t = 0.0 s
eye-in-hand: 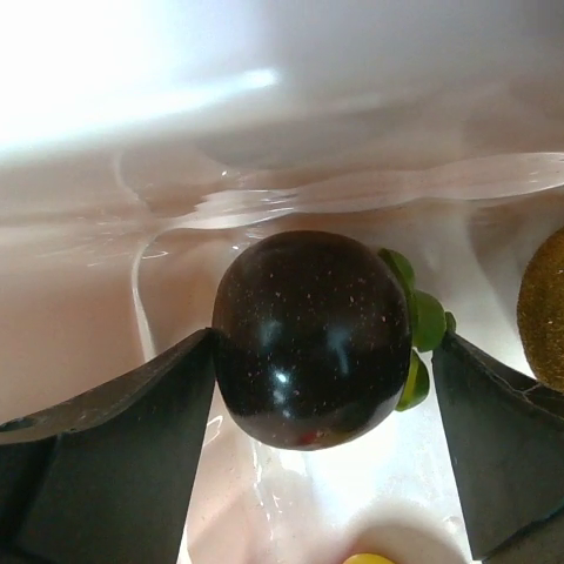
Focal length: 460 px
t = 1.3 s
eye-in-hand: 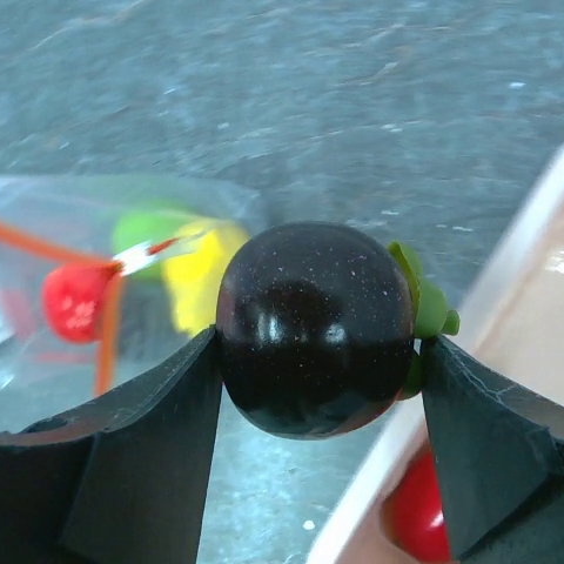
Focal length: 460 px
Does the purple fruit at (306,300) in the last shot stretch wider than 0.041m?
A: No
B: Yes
B
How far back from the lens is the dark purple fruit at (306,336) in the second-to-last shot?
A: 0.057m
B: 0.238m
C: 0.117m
C
